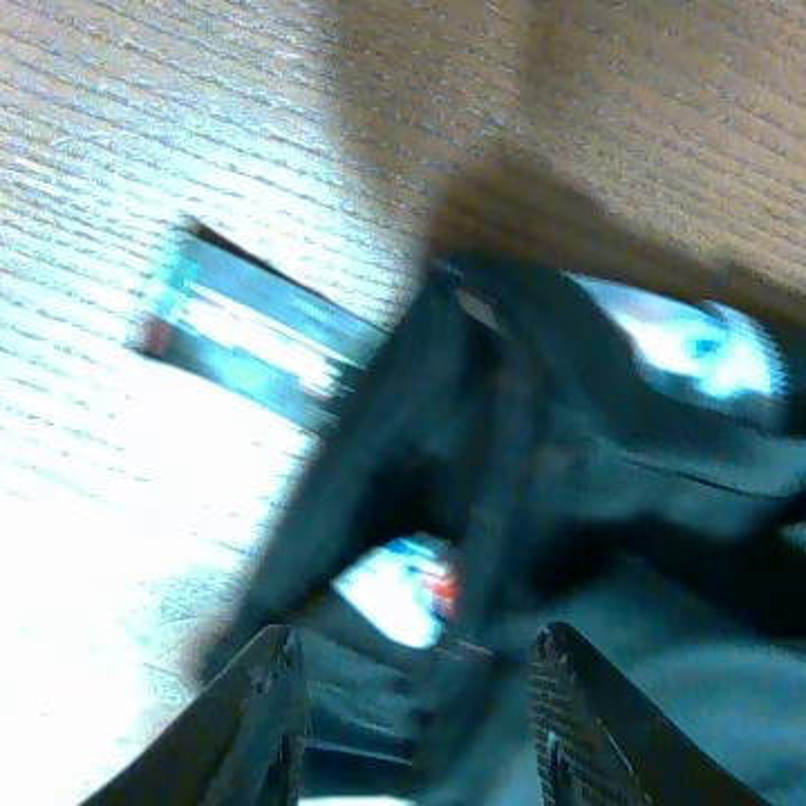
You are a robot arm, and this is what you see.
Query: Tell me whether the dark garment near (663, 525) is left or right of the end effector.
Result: right
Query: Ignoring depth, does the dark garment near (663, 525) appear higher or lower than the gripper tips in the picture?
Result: higher
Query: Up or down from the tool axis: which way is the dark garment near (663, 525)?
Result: down
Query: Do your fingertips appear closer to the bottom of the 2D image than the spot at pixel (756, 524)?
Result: yes
